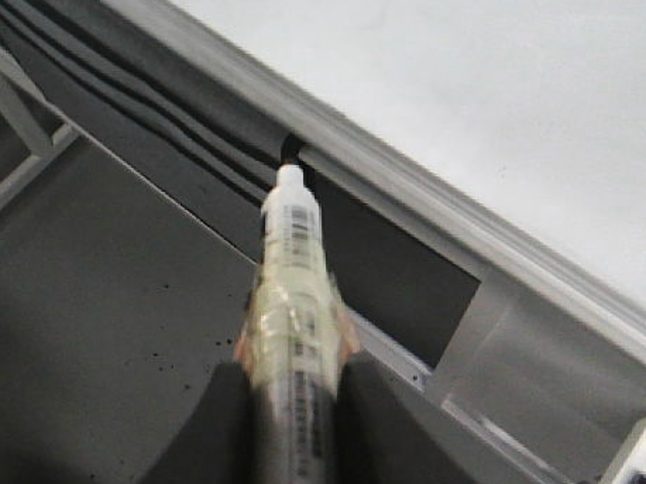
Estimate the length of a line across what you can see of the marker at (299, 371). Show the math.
Physical size ≈ 1.5 cm
Opposite edges: (247, 371), (340, 371)
Apparent size = 340 - 247 = 93 px
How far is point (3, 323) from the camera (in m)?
1.172
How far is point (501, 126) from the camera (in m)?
0.258
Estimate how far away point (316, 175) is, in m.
0.446
